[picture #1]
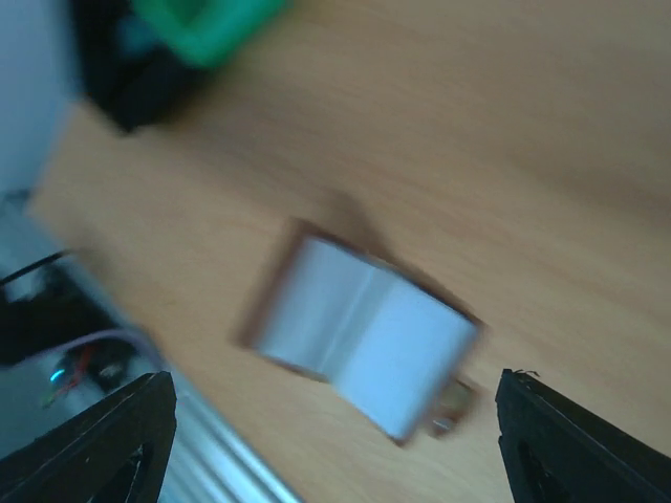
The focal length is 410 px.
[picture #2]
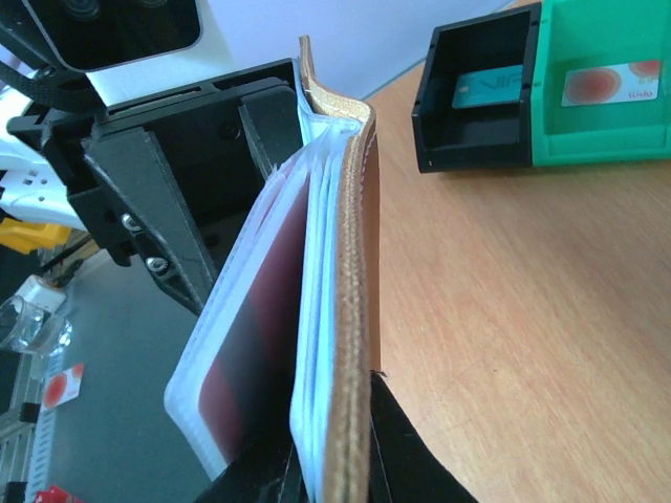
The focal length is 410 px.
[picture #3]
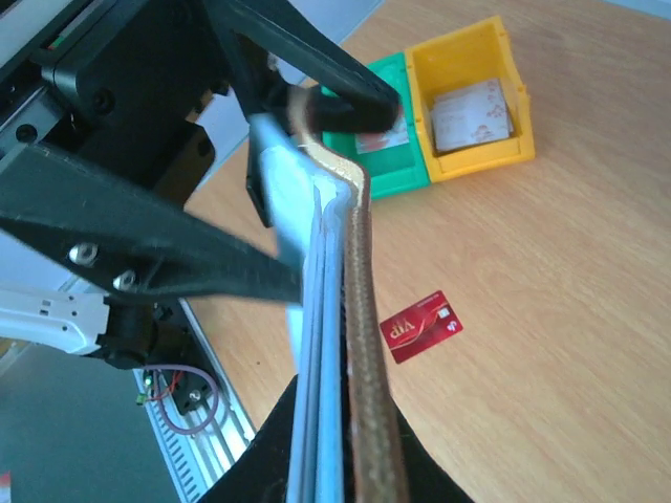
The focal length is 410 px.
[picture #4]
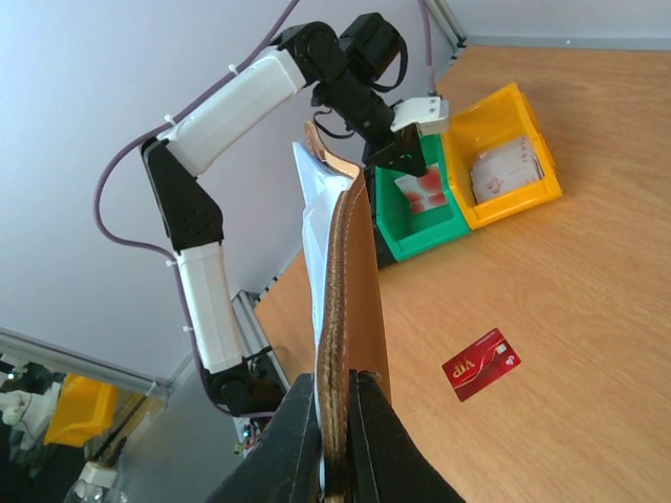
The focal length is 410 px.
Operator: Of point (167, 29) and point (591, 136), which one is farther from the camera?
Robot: Point (167, 29)
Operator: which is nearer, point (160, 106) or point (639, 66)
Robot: Point (639, 66)
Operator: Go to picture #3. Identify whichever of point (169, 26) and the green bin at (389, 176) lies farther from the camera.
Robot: The green bin at (389, 176)
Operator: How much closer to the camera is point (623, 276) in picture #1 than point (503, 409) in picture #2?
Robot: 4 inches
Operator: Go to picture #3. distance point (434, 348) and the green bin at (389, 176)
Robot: Around 8 inches
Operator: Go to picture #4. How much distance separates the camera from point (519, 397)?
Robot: Around 17 inches
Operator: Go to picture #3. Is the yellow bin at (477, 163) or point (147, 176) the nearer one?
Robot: Point (147, 176)
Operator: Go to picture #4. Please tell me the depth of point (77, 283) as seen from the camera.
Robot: Around 30 inches
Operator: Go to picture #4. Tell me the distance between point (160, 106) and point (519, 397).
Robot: Around 27 inches
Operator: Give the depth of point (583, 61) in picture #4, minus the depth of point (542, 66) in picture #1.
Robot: 13 inches
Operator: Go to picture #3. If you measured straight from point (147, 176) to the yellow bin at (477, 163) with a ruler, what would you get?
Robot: Around 16 inches
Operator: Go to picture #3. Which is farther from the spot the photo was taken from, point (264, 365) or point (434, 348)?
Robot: Point (264, 365)
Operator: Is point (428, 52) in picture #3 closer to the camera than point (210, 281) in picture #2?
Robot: No
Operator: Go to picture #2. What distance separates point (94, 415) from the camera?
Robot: Around 23 inches
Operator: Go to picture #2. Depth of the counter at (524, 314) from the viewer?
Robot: Around 15 inches
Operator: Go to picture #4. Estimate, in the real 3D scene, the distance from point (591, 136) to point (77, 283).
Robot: Around 35 inches
